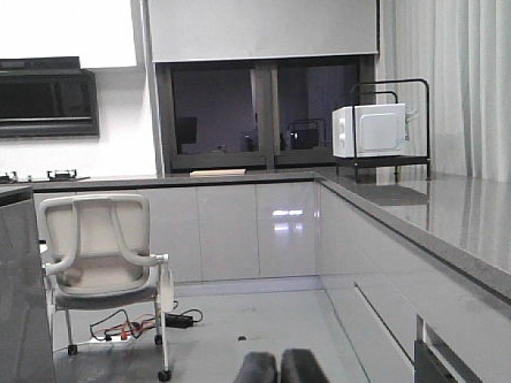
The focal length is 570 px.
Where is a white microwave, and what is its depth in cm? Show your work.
Position in the image: (380, 131)
Edge pixels: (333, 132), (405, 129)
Size in pixels = √((405 - 333)² + (132 - 129)²) = 72 px
Physical size ≈ 36.0 cm
Depth = focal length · physical size / size in pixels = 570 · 36.0 / 72 = 285.0 cm
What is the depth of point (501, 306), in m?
0.915
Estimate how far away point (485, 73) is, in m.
2.429
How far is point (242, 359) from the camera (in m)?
2.772
